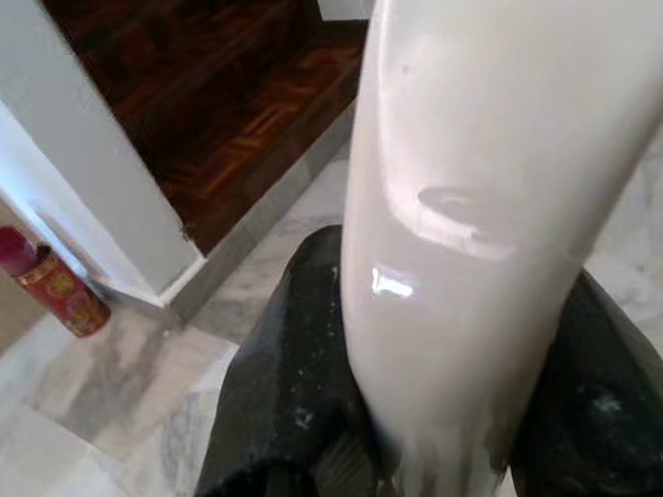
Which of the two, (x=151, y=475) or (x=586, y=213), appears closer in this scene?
(x=586, y=213)

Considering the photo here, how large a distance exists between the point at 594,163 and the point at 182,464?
1.002 m

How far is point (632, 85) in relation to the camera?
0.061m

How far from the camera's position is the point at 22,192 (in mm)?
1090

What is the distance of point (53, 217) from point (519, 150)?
119.7cm

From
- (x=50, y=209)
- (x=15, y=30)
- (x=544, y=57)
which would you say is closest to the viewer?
(x=544, y=57)

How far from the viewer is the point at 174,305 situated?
3.752ft

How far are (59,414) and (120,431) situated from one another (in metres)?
0.177

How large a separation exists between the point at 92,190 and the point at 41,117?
0.472ft

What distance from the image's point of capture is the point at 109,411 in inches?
42.31

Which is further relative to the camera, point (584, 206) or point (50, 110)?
point (50, 110)

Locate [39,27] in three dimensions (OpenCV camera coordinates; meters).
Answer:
(-0.470, -0.356, 0.867)

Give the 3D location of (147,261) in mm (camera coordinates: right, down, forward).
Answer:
(-375, 28, 1087)

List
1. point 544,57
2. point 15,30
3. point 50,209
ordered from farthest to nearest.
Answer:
point 50,209
point 15,30
point 544,57

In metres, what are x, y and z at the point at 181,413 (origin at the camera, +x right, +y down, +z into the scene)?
(-0.289, 0.318, 1.015)

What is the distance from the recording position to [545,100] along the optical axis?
6.4 cm

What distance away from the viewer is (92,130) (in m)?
0.943

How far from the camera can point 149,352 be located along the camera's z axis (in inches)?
45.58

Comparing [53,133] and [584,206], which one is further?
[53,133]

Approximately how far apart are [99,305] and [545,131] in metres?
1.332

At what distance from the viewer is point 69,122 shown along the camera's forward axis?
0.915 m

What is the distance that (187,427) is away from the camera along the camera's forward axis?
3.244 feet
